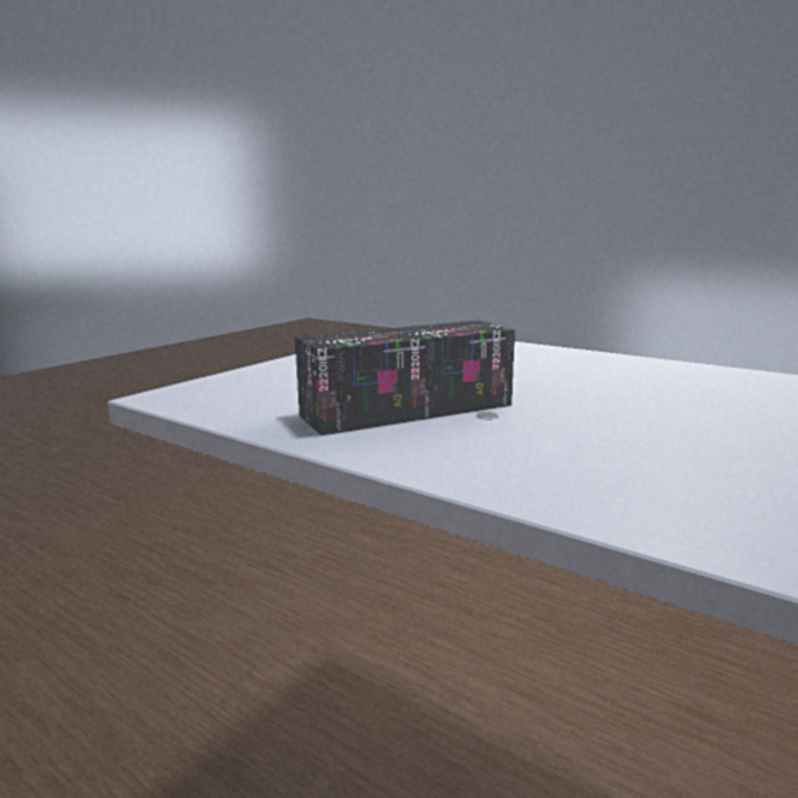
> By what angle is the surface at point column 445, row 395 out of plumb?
Roughly 0°
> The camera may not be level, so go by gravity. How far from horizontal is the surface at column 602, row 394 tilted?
Roughly 0°
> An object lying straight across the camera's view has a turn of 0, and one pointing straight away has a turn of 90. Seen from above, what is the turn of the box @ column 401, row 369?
Roughly 26°
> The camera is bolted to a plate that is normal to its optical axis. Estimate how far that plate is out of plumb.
Roughly 16°
